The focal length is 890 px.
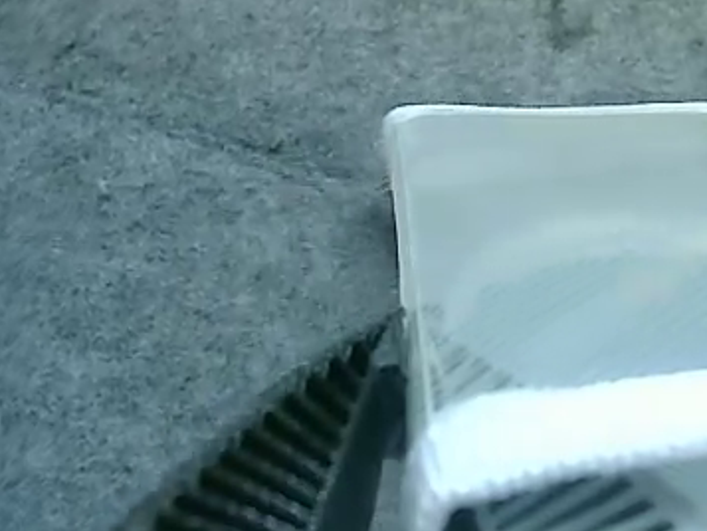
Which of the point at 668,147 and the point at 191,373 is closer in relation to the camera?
the point at 668,147

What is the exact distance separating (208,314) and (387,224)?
65mm

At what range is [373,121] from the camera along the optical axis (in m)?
0.32

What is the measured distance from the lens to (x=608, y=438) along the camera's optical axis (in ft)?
0.29

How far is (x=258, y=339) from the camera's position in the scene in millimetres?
297

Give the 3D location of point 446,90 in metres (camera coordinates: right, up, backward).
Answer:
(0.033, 0.063, -0.317)

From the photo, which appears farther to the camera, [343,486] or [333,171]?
[333,171]

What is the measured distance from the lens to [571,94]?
1.023 feet

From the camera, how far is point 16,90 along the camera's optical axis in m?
0.33

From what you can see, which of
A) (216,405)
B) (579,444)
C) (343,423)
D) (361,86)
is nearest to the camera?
(579,444)

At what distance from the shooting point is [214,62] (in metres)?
0.33

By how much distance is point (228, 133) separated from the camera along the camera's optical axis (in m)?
0.32

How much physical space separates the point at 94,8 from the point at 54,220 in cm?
8.4

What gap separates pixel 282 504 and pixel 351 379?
25 millimetres

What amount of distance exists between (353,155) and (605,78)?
95mm

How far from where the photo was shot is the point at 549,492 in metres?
0.09

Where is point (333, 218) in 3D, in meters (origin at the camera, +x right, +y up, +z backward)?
(-0.007, 0.016, -0.307)
